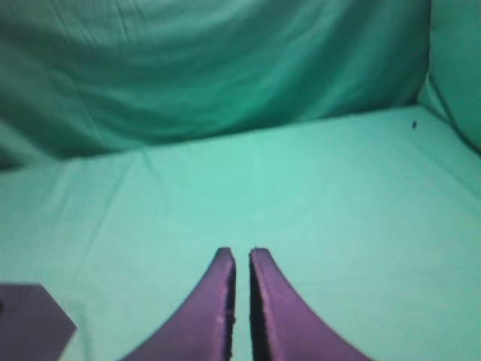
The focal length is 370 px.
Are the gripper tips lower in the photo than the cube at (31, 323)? No.
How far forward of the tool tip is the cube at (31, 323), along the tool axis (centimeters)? 16.3 cm.
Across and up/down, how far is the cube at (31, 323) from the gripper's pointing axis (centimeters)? Left 19.3 cm and down 20.6 cm.
